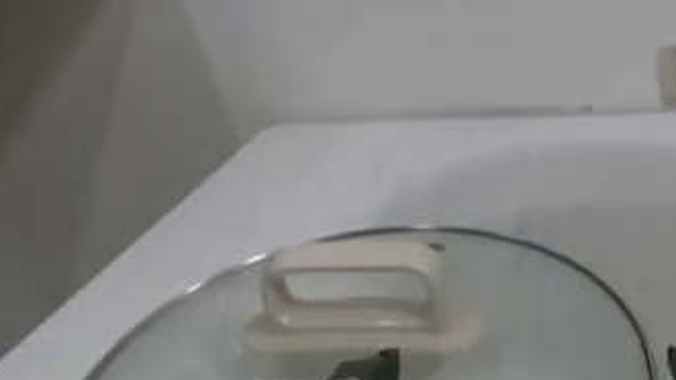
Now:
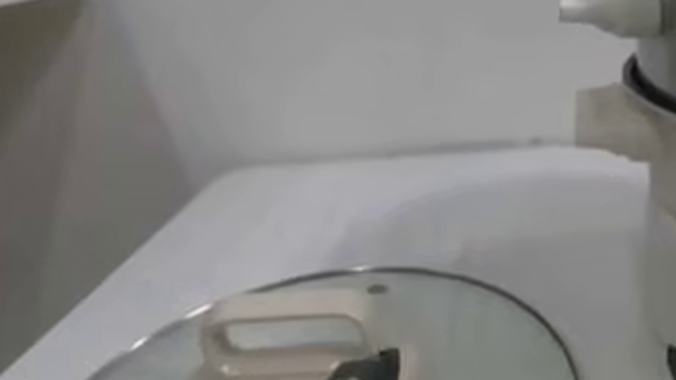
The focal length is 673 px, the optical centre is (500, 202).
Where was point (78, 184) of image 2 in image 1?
[122, 133]
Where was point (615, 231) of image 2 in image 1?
out of view
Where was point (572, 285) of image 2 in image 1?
[634, 254]
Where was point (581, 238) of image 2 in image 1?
[639, 207]
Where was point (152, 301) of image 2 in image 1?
[200, 249]
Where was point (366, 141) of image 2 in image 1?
[414, 101]
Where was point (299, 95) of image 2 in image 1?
[348, 50]
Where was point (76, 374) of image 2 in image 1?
[127, 318]
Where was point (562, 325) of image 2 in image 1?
[625, 295]
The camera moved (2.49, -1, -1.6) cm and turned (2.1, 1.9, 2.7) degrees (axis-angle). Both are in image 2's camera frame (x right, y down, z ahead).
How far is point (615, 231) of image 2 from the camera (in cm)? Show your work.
Match in image 1: out of view, so can't triangulate
Depth ≈ 51.0 cm
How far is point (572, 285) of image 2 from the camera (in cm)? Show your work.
Match in image 1: (634, 254)
Lens distortion: small
With the camera's turn undone = (634, 254) rotated by (-2.1, -1.9, -2.7) degrees = (614, 273)
Shift in x = 614 - 572 = 42 px
Pixels from centre = 614 - 500 = 114 px
Depth = (focal length × move right - pixels from centre × move ahead) / shift = (673 × 2.49 - 114 × (-1.6)) / 42 = (1675.77 - (-182.4)) / 42 = 1858.17 / 42 = 44.2 cm
